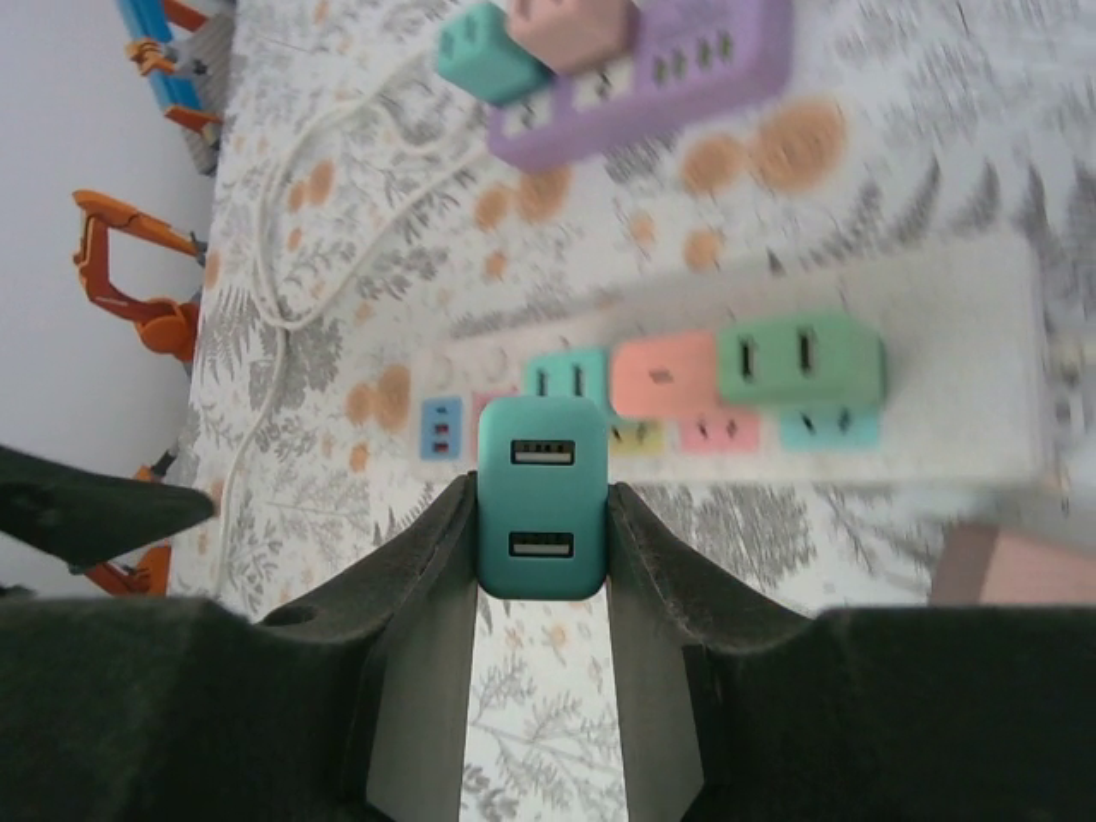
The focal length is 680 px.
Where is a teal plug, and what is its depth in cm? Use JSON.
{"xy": [542, 483], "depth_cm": 13.0}
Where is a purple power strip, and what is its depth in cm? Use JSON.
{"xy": [706, 59], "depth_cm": 28.0}
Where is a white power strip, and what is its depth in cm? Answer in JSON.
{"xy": [953, 309], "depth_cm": 20.9}
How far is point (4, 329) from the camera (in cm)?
64.3
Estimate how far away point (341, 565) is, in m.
0.48
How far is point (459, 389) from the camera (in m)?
0.36
